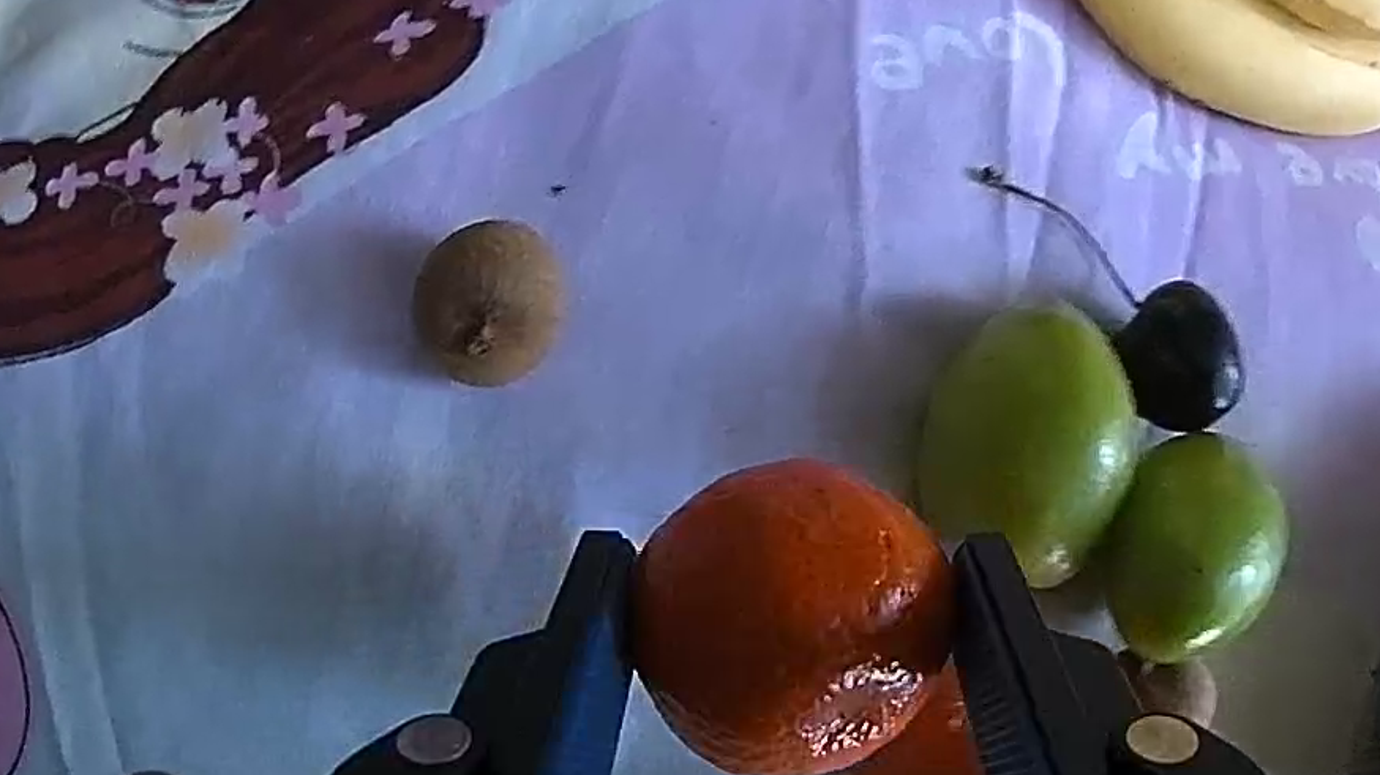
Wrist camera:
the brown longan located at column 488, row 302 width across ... 25 millimeters
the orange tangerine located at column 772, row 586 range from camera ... 105 millimeters
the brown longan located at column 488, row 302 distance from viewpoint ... 145 millimeters
